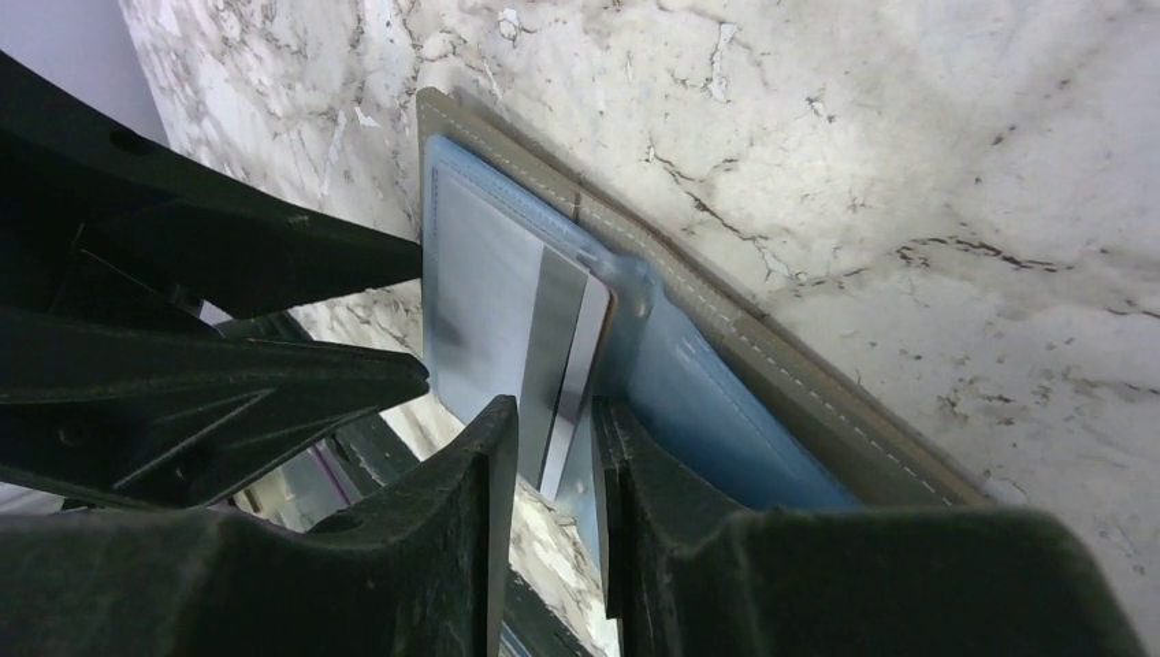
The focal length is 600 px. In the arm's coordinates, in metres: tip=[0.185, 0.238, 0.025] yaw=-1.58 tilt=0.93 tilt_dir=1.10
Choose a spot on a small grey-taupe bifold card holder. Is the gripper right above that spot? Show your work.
Small grey-taupe bifold card holder: at (573, 314)
Spot straight below the gripper: (567, 400)
Error right in the image ≈ 0.004 m
Error up in the image ≈ 0.026 m
Image right, in the arm's axes = (cos(yaw), sin(yaw)) = (cos(-1.58), sin(-1.58)) = (-0.009, -1.000)
Image up, in the arm's axes = (-sin(yaw), cos(yaw)) = (1.000, -0.009)
Move = error right × image right + error up × image up = 0.004 × (-0.009, -1.000) + 0.026 × (1.000, -0.009) = (0.026, -0.004) m
Goal = tip + move = (0.185, 0.238) + (0.026, -0.004) = (0.211, 0.234) m
Distance to move = √(0.026² + (-0.004)²) = 0.026 m
Lined up (within 0.02 m)? 0.026 ≥ 0.02, so no
